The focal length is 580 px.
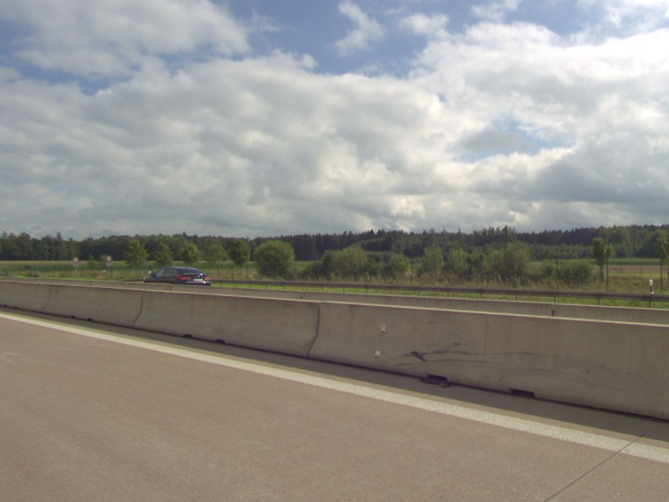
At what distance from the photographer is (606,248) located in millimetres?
69089

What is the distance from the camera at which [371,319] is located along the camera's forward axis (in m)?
7.80

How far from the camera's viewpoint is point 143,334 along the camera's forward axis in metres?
12.3

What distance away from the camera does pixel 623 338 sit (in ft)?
17.1

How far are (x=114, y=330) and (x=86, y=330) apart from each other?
72 cm

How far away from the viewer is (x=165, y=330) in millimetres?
11805

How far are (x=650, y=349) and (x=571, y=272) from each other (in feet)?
234

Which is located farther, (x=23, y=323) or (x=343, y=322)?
(x=23, y=323)

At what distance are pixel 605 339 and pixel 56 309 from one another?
602 inches

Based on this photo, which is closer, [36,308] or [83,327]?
[83,327]

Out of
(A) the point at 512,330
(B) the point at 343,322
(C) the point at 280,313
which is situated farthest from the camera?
(C) the point at 280,313

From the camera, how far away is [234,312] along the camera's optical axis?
10.3 m

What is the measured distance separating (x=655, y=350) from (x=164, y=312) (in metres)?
9.66

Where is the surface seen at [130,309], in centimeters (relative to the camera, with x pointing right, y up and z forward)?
(-445, -125, 1345)

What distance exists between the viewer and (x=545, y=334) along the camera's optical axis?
584 cm

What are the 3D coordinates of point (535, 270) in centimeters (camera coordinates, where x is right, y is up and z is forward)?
(2798, -263, 7697)

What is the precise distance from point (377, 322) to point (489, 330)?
177cm

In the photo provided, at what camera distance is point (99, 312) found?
1466cm

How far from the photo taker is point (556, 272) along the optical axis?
7107 cm

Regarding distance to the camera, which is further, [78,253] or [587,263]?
[78,253]

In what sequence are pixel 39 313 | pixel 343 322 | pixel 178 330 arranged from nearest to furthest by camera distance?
pixel 343 322 → pixel 178 330 → pixel 39 313

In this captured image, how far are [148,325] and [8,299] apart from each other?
10.5 meters

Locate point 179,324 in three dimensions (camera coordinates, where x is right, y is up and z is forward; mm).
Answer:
(-2946, -1390, 11599)
